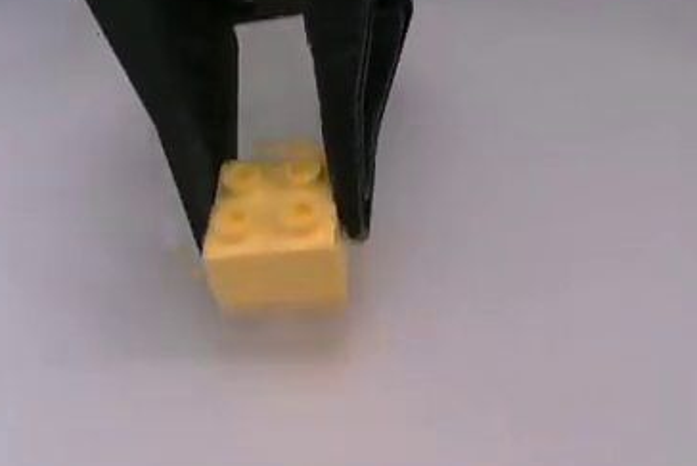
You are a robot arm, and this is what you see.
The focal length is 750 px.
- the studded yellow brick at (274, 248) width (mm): 32
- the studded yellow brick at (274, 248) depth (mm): 175
